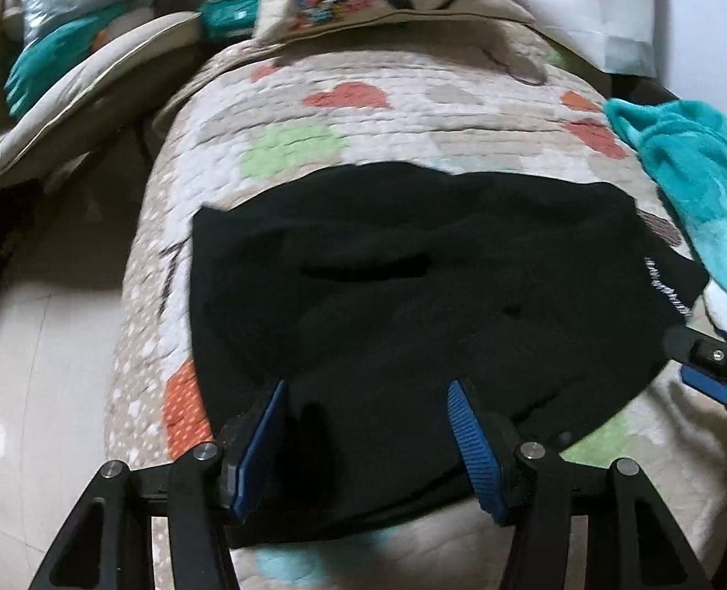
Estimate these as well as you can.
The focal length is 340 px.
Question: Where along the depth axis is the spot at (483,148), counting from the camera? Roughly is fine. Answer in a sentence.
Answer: In camera coordinates, the spot at (483,148) has a depth of 30 cm.

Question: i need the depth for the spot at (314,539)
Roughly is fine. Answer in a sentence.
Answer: The spot at (314,539) lies at roughly 12 cm from the camera.

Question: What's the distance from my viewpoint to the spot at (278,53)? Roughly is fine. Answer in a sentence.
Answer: Measured from the camera, the spot at (278,53) is 36 cm away.

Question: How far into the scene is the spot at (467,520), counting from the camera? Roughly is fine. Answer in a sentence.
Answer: The distance from the camera to the spot at (467,520) comes out to 13 cm.

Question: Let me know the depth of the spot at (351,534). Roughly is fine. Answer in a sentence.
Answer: The z-distance from the camera to the spot at (351,534) is 12 cm.

